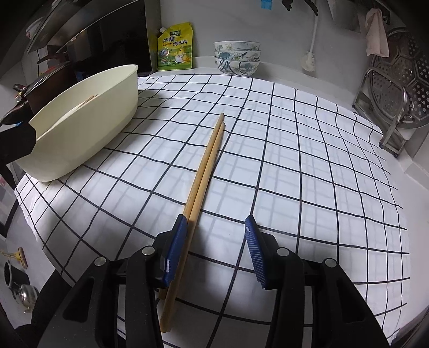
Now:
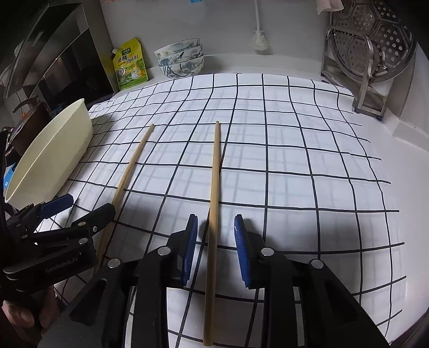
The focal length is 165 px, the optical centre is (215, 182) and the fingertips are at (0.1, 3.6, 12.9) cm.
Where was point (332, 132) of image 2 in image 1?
[368, 161]
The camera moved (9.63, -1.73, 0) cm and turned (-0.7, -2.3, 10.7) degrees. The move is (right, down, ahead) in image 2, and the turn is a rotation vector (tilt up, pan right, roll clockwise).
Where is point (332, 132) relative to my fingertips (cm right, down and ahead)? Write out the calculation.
Same point in image 1: (368, 161)
Lens distortion: too large to triangulate
Depth by eye ≈ 17.7 cm
Right of the camera ≈ 16.1 cm
Down from the camera ≈ -6.8 cm
From the fingertips = (right, down, depth) - fingertips = (16.1, -6.8, 17.7) - (0.1, 3.6, 12.9) = (16.0, -10.4, 4.8) cm
Is that point where the fingertips would close? no
